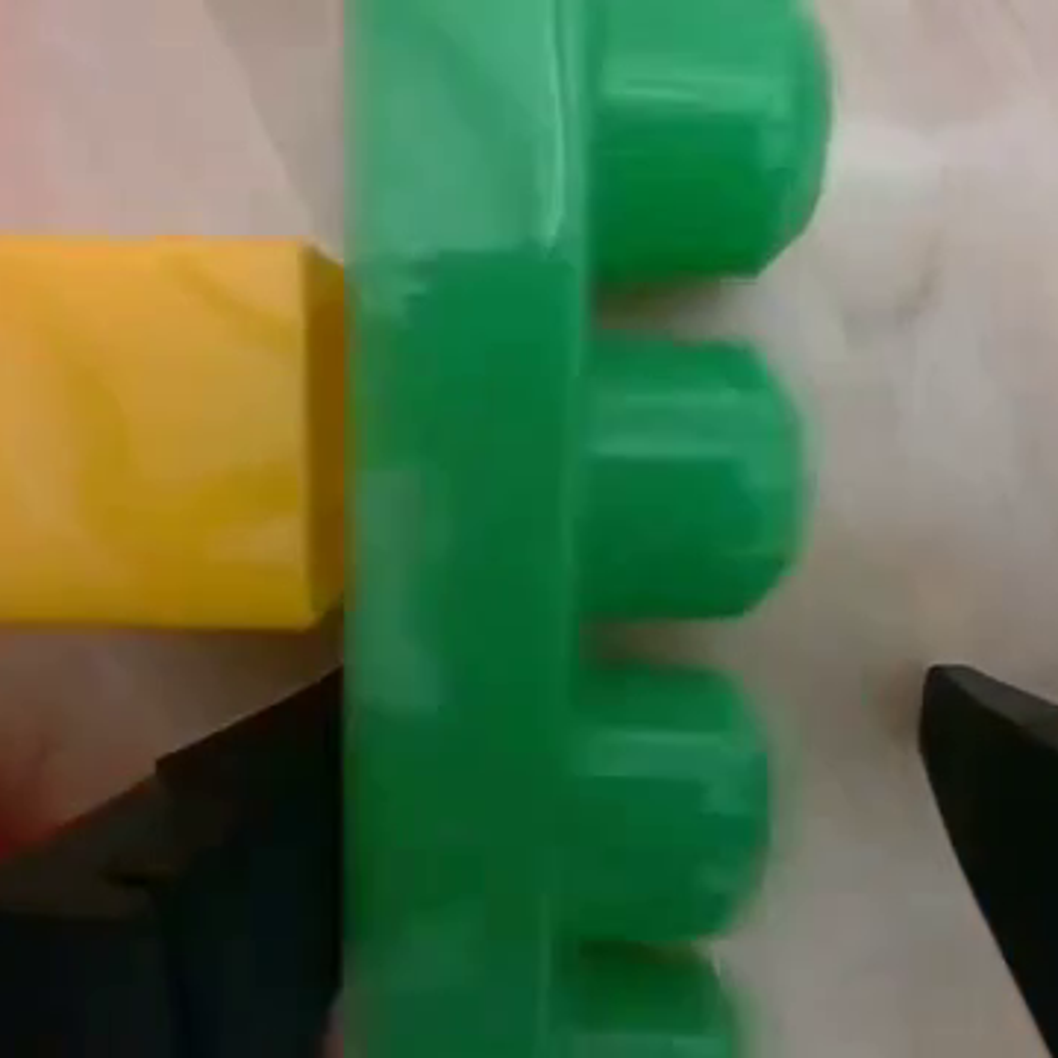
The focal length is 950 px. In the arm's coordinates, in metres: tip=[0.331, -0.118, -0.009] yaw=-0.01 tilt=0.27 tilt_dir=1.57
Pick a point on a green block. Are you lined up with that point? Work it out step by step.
Green block: at (580, 559)
Going straight down, the gripper lands at: (674, 694)
Error right in the picture ≈ -0.010 m
Error up in the picture ≈ 0.020 m
Picture right, in the arm's axes = (cos(yaw), sin(yaw)) = (cos(-0.01), sin(-0.01)) = (1.000, -0.010)
Picture up, in the arm's axes = (-sin(yaw), cos(yaw)) = (0.010, 1.000)
Move = error right × picture right + error up × picture up = -0.010 × (1.000, -0.010) + 0.020 × (0.010, 1.000) = (-0.010, 0.020) m
Goal = tip + move = (0.331, -0.118) + (-0.010, 0.020) = (0.321, -0.098) m
Length of the move = √((-0.010)² + 0.020²) = 0.022 m
Lined up (within 0.02 m)? 0.022 ≥ 0.02, so no
